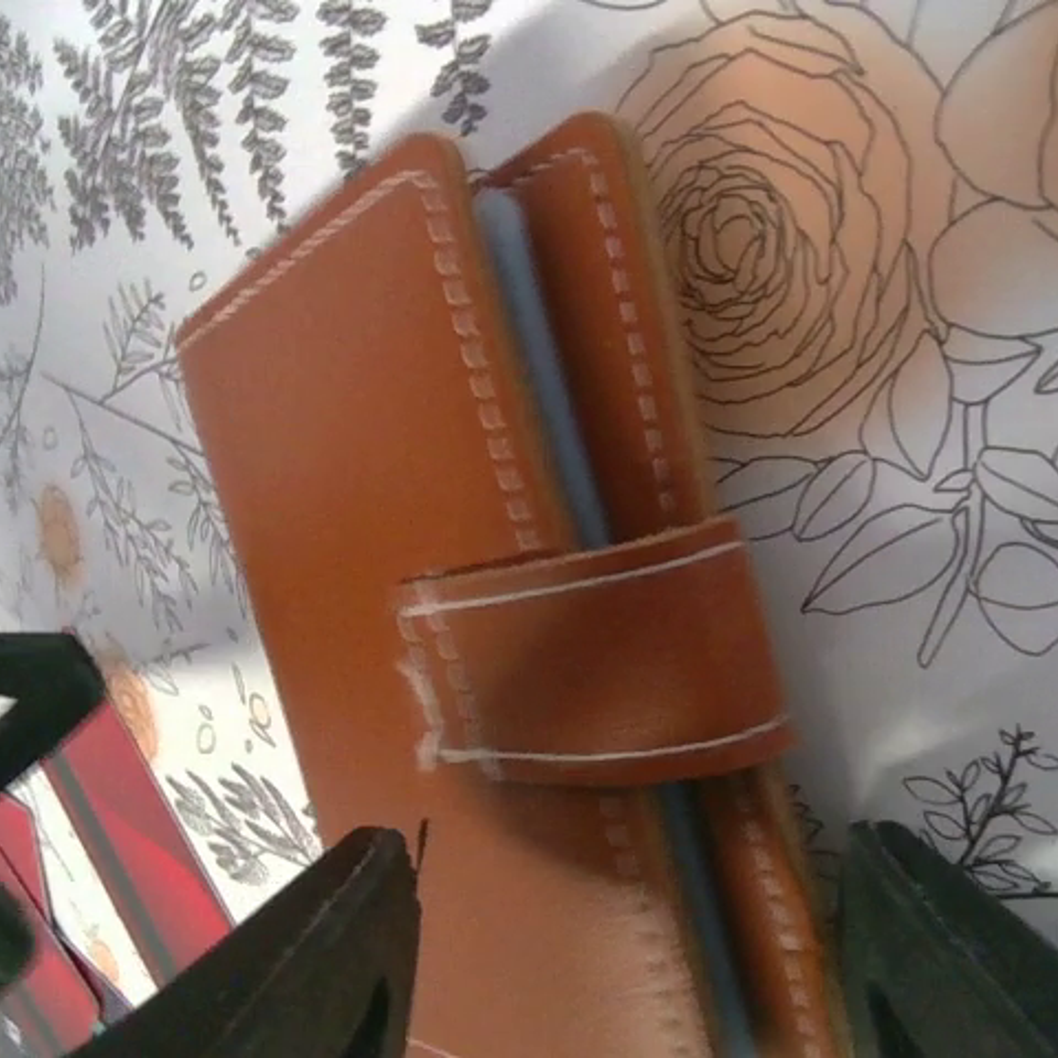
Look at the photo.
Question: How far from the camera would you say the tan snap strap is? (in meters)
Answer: 0.09 m or so.

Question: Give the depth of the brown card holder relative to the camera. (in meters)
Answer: I'd say 0.09 m.

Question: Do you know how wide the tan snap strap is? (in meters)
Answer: It's about 0.02 m across.

